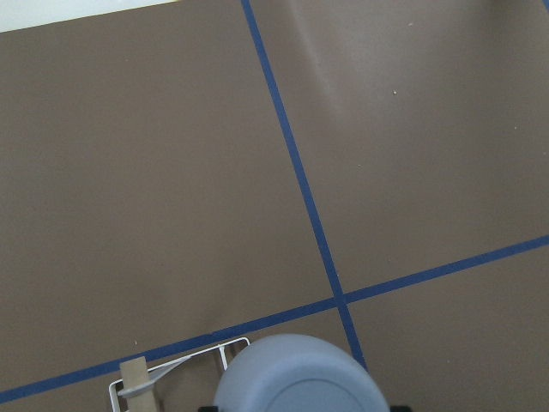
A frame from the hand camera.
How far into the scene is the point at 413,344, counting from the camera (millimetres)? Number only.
396
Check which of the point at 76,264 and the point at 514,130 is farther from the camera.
point at 514,130
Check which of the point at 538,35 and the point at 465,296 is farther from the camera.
point at 538,35
